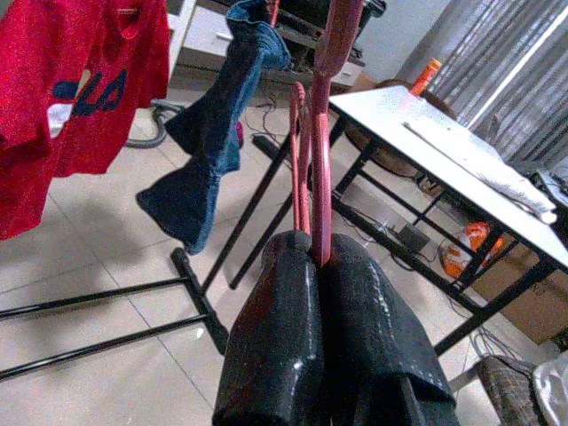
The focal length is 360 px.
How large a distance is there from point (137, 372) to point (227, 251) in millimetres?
343

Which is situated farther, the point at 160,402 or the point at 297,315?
the point at 160,402

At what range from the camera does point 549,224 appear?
1002mm

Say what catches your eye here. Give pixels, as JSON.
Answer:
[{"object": "pink hanger", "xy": [319, 134]}]

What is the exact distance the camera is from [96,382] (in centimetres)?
75.2

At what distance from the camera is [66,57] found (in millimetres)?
389

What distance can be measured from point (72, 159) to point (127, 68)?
0.178m

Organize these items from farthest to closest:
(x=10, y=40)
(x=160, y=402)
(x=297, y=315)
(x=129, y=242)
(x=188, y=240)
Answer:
(x=129, y=242) > (x=160, y=402) > (x=188, y=240) > (x=10, y=40) > (x=297, y=315)

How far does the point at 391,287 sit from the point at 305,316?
0.019 metres

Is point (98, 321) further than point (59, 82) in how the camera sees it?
Yes

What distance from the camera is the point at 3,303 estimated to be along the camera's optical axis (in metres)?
0.775

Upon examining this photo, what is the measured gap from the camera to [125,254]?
1.032m

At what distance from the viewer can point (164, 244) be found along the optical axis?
1.131 metres

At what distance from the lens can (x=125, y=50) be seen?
1.665 ft

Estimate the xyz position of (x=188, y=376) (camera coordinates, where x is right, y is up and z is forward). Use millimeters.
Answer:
(-237, -396, 858)

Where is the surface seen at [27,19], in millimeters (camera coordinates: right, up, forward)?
(-248, 183, 342)

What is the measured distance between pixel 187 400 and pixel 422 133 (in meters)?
0.921

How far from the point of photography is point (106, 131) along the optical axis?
61.8 cm
